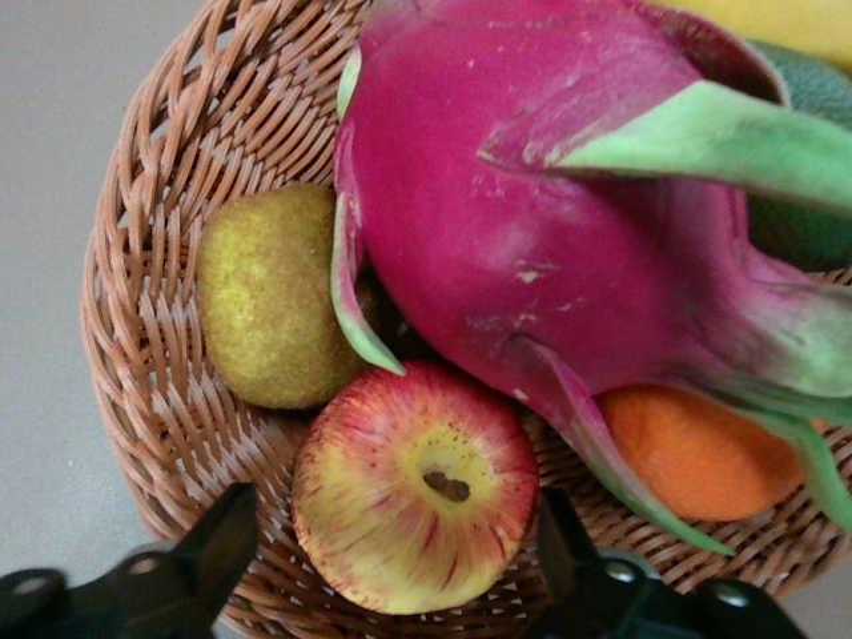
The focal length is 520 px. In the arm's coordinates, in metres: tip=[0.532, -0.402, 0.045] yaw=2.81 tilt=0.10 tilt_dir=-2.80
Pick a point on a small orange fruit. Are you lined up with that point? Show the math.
Small orange fruit: pixel (692, 446)
Where the gripper would land: (397, 520)
Offset right in the image ≈ 0.083 m
Offset up in the image ≈ 0.027 m
Image right, in the arm's axes = (cos(yaw), sin(yaw)) = (cos(2.81), sin(2.81)) = (-0.946, 0.326)
Image up, in the arm's axes = (-sin(yaw), cos(yaw)) = (-0.326, -0.946)
Move = offset right * image right + offset up * image up = 0.083 * (-0.946, 0.326) + 0.027 * (-0.326, -0.946) = (-0.087, 0.002) m
Goal = tip + move = (0.532, -0.402) + (-0.087, 0.002) = (0.445, -0.400) m
Length of the move = sqrt((-0.087)^2 + 0.002^2) = 0.087 m
Lined up (within 0.02 m)? 0.087 >= 0.02, so no
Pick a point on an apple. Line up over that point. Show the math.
Apple: pixel (394, 534)
Where the gripper would land: (397, 520)
Offset right in the image ≈ -0.001 m
Offset up in the image ≈ 0.011 m, ignoring height (the point only appears below the landing spot because of the viewpoint)
Image right, in the arm's axes = (cos(yaw), sin(yaw)) = (cos(2.81), sin(2.81)) = (-0.946, 0.326)
Image up, in the arm's axes = (-sin(yaw), cos(yaw)) = (-0.326, -0.946)
Move = offset right * image right + offset up * image up = -0.001 * (-0.946, 0.326) + 0.011 * (-0.326, -0.946) = (-0.003, -0.011) m
Goal = tip + move = (0.532, -0.402) + (-0.003, -0.011) = (0.529, -0.413) m
Length of the move = sqrt((-0.003)^2 + (-0.011)^2) = 0.011 m
Lined up already (within 0.02 m)? 0.011 < 0.02, so yes
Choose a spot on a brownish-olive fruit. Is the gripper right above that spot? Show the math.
Brownish-olive fruit: pixel (274, 294)
Where the gripper would land: (397, 520)
Offset right in the image ≈ -0.031 m
Offset up in the image ≈ 0.072 m
Image right, in the arm's axes = (cos(yaw), sin(yaw)) = (cos(2.81), sin(2.81)) = (-0.946, 0.326)
Image up, in the arm's axes = (-sin(yaw), cos(yaw)) = (-0.326, -0.946)
Move = offset right * image right + offset up * image up = -0.031 * (-0.946, 0.326) + 0.072 * (-0.326, -0.946) = (0.006, -0.078) m
Goal = tip + move = (0.532, -0.402) + (0.006, -0.078) = (0.538, -0.480) m
Length of the move = sqrt(0.006^2 + (-0.078)^2) = 0.078 m
Lined up (within 0.02 m)? 0.078 >= 0.02, so no
